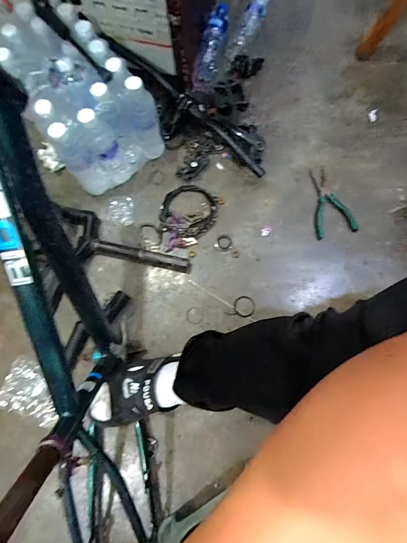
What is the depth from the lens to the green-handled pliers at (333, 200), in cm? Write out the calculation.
Edges: (309, 170), (324, 236)
True span across the view ≈ 16.9 cm
Apparent span = √((324 - 309)² + (236 - 170)²) = 68 px
Focal length ≈ 300 px
Depth = focal length × true span / apparent span = 300 × 16.9 / 68 = 74.6 cm
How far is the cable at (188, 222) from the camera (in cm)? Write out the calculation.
Edges: (160, 211), (217, 211)
True span across the view ≈ 14.2 cm
Apparent span = 217 - 160 = 57 px
Depth = focal length × true span / apparent span = 300 × 14.2 / 57 = 74.7 cm
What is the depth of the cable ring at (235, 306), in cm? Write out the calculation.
Edges: (225, 312), (254, 312)
True span across the view ≈ 6.9 cm
Apparent span = 254 - 225 = 29 px
Depth = focal length × true span / apparent span = 300 × 6.9 / 29 = 71.4 cm
